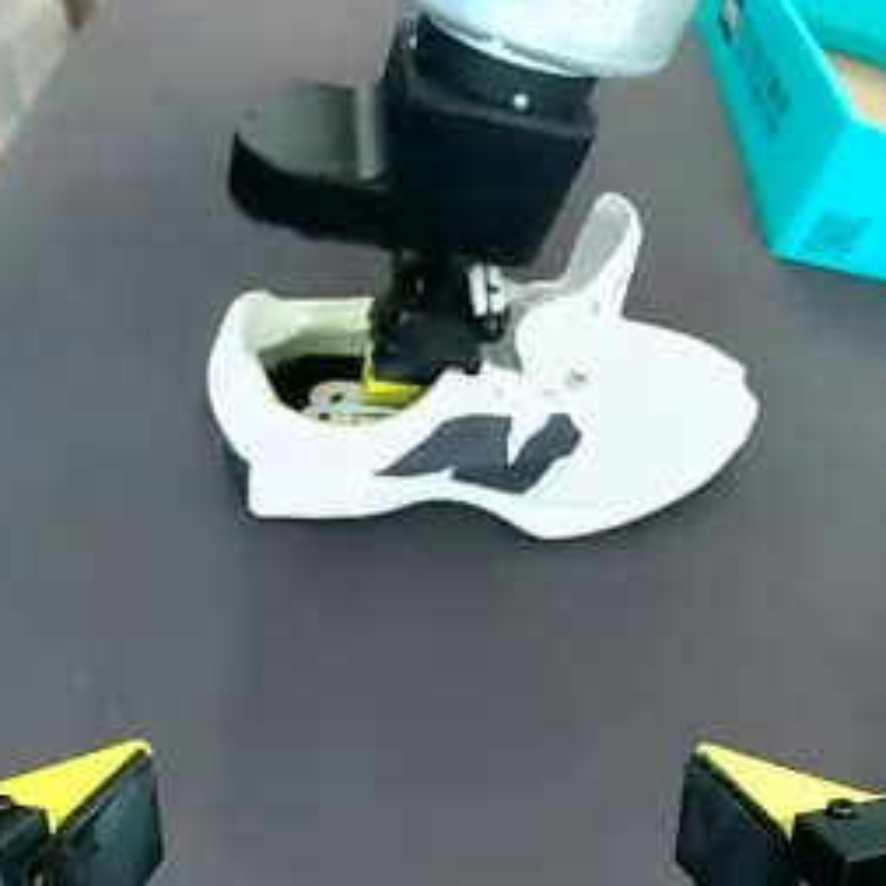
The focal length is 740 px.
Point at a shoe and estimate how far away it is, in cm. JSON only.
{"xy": [597, 418], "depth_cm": 34.8}
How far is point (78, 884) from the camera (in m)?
0.079
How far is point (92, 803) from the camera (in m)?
0.088
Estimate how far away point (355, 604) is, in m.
0.379
